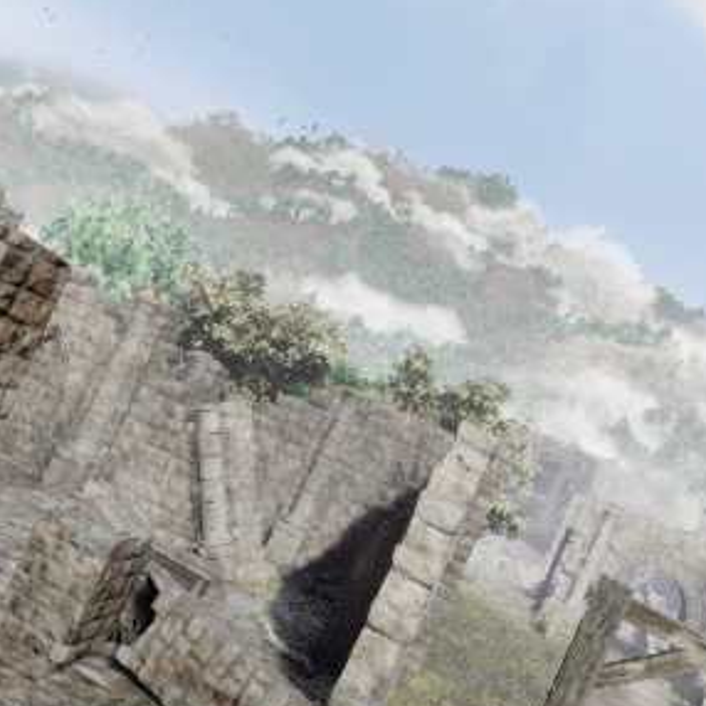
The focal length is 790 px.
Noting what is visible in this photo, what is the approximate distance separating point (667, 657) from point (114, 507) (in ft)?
48.4

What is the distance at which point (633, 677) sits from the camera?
262 inches

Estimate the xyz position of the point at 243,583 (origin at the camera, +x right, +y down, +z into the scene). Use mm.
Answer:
(-2935, 6095, 20337)

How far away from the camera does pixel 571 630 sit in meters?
36.3

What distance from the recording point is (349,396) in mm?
25526

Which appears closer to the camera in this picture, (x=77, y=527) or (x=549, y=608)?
(x=77, y=527)

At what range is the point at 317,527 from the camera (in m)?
25.3

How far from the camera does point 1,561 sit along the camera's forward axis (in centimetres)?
1449

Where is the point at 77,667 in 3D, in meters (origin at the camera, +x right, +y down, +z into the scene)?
(-4.22, 4.82, 11.62)

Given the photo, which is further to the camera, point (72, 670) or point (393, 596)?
point (393, 596)

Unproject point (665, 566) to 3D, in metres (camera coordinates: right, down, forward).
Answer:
(14.05, 9.80, 36.41)

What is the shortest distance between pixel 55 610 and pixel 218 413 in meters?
10.1

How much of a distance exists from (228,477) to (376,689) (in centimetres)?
949

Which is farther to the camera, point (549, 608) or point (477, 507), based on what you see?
point (549, 608)

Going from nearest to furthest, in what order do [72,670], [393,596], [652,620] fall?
1. [652,620]
2. [72,670]
3. [393,596]

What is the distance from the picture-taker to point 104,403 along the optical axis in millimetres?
21553

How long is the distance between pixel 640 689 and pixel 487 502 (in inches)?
535

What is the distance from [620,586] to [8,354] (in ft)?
20.0

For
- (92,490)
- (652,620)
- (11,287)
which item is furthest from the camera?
(92,490)

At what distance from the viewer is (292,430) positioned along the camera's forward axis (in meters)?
26.2

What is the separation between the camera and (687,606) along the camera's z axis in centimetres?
3583

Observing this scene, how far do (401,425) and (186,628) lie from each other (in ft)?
47.4

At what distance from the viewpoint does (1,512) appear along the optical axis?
57.3 ft
